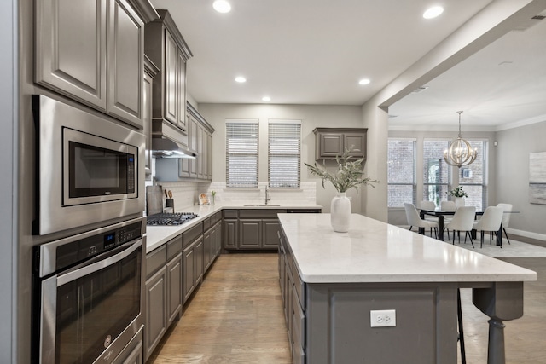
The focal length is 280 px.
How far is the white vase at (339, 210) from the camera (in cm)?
219.7
